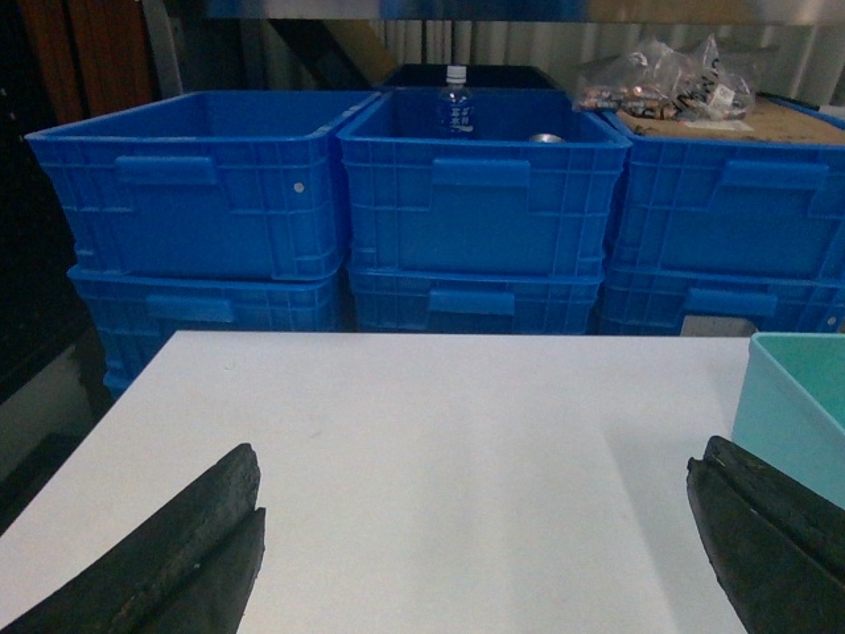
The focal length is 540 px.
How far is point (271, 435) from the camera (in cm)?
47.6
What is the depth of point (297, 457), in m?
0.452
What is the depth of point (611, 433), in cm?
47.9
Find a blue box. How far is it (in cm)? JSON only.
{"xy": [221, 185], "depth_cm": 55.4}
